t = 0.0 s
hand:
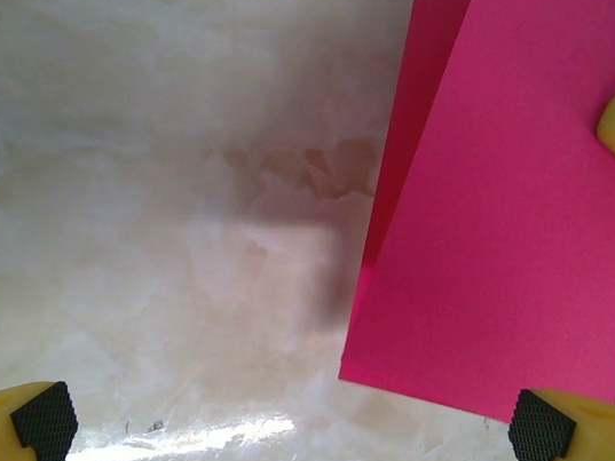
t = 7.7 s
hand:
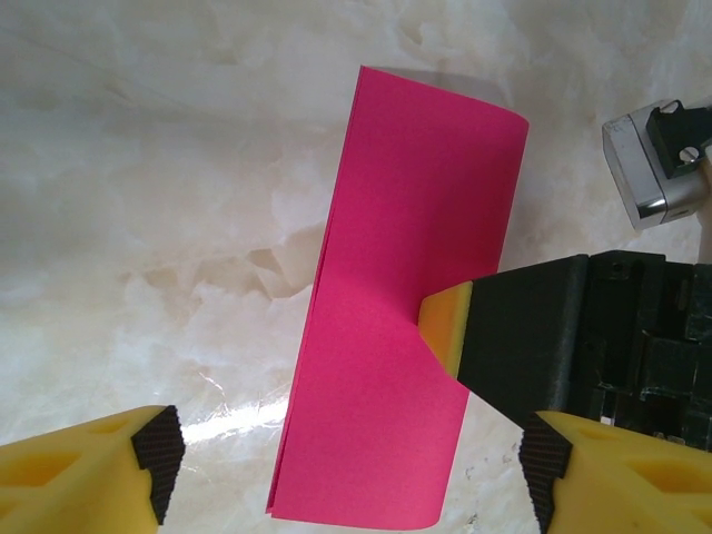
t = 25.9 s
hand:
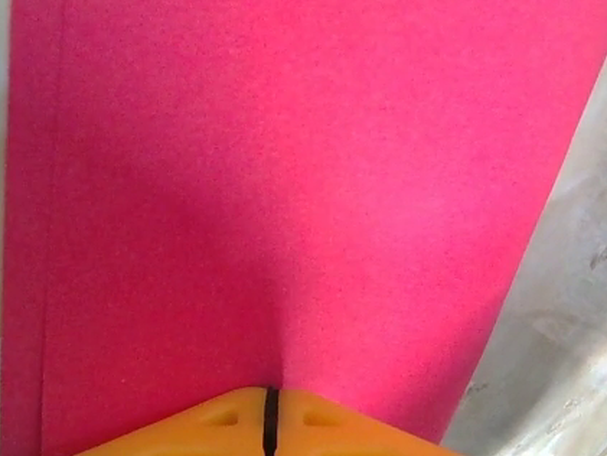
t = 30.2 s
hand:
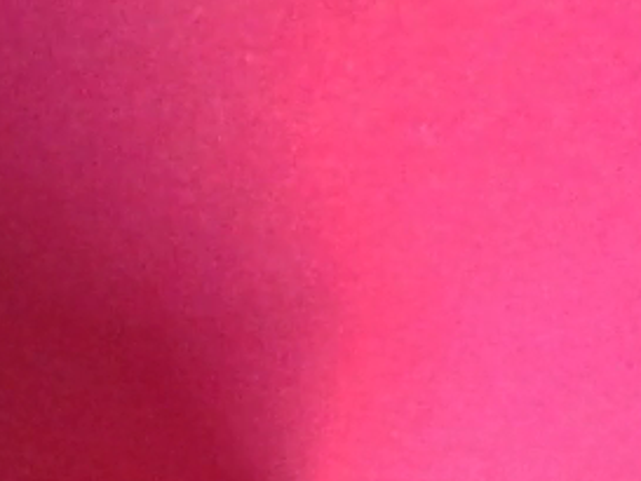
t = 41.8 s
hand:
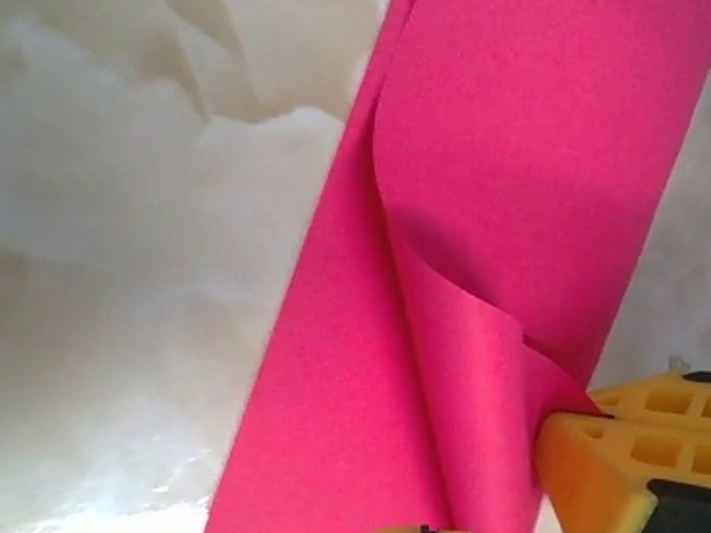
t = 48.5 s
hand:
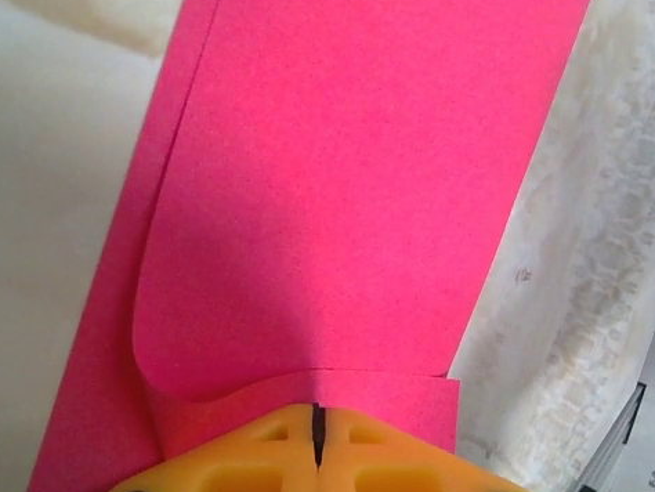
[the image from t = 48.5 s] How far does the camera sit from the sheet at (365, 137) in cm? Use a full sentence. The camera is separated from the sheet at (365, 137) by 8.2 cm.
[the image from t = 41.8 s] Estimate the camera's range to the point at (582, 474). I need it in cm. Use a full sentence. The point at (582, 474) has a depth from the camera of 16.4 cm.
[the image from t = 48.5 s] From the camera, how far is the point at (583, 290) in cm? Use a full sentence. The point at (583, 290) lies at roughly 23.7 cm from the camera.
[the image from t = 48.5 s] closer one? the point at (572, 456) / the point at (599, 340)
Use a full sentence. Comparing the point at (572, 456) with the point at (599, 340), the nearer to the camera is the point at (599, 340).
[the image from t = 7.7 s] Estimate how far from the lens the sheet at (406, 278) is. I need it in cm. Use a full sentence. The sheet at (406, 278) has a depth from the camera of 19.4 cm.
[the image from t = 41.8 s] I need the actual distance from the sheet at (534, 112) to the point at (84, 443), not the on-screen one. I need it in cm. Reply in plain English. Straight-line distance, the sheet at (534, 112) to the point at (84, 443): 11.1 cm.
